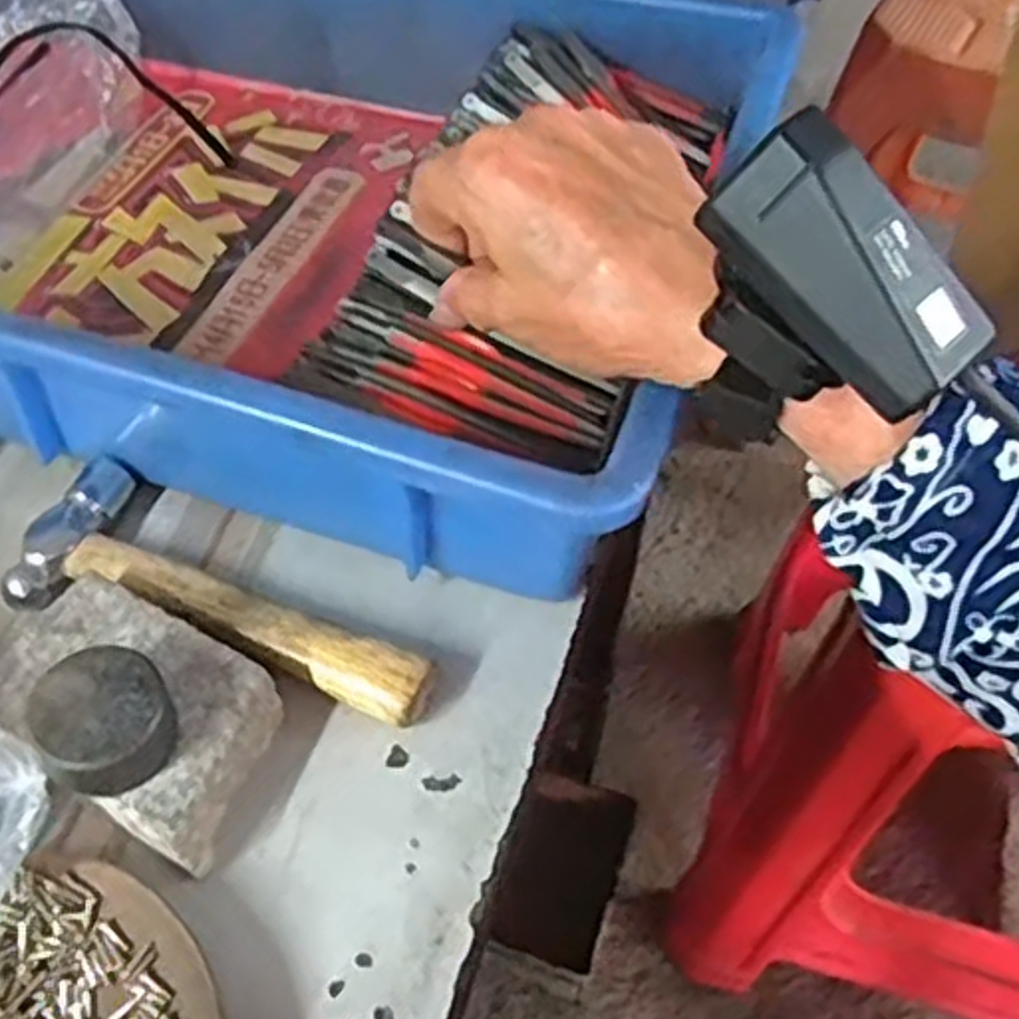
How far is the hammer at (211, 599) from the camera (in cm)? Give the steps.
Opposite edges: (24, 536), (432, 664)
Actual size across the line of sight: about 14.5 cm
Size in the image = sqrt((432 - 24)^2 + (664 - 536)^2) = 428 px
Focal length: about 1110 px
Distance = focal length * actual size / size in the image = 1110 * 14.5 / 428 = 37.6 cm
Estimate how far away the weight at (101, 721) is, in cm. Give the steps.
Opposite edges: (24, 717), (178, 717)
Actual size across the line of sight: about 4.4 cm
Size in the image = 178 - 24 = 154 px
Distance = focal length * actual size / size in the image = 1110 * 4.4 / 154 = 31.7 cm
